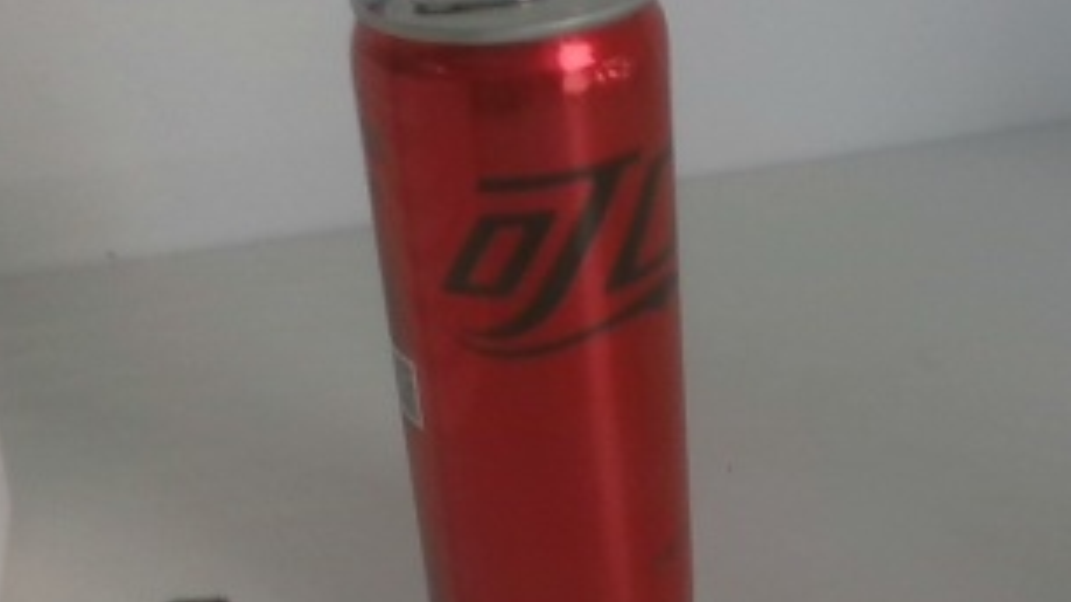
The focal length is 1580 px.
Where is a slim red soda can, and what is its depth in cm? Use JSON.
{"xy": [505, 26], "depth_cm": 25.0}
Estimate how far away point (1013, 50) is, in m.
0.55
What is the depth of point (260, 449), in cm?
41.5
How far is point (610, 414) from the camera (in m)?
0.29
